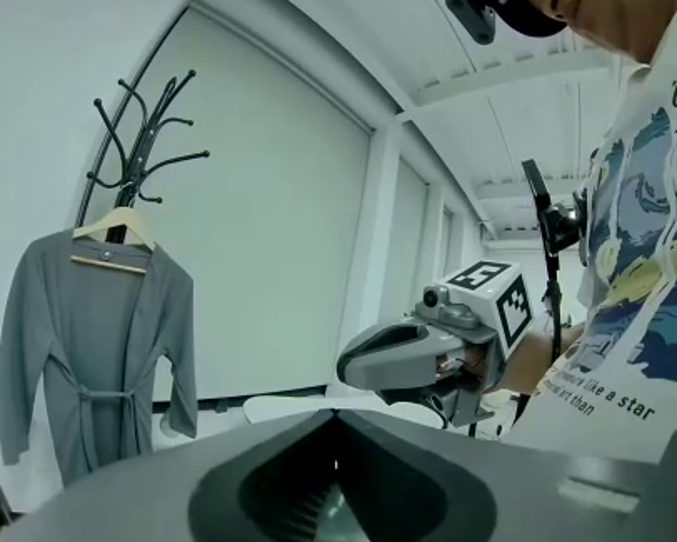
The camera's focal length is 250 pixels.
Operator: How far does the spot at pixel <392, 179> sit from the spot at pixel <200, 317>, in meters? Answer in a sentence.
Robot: The vector from the spot at pixel <200, 317> to the spot at pixel <392, 179> has a length of 1.52 metres.
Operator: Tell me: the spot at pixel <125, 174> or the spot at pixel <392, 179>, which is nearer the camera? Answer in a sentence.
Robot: Comparing the spot at pixel <125, 174> and the spot at pixel <392, 179>, the smaller distance from the camera belongs to the spot at pixel <125, 174>.
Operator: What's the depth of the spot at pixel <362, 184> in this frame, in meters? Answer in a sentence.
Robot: The camera is separated from the spot at pixel <362, 184> by 1.78 metres.
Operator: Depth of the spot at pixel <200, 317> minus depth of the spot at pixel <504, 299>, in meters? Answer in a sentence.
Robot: Taking the spot at pixel <504, 299> as the reference, the spot at pixel <200, 317> is farther away by 0.86 metres.
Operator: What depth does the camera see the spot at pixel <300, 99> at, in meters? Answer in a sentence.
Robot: The spot at pixel <300, 99> is at a depth of 1.38 metres.
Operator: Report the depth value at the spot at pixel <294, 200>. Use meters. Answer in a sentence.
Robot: From the viewpoint of this photo, the spot at pixel <294, 200> is 1.39 metres away.
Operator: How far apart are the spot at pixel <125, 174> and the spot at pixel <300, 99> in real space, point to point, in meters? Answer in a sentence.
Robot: In the real scene, the spot at pixel <125, 174> and the spot at pixel <300, 99> are separated by 1.19 metres, point to point.
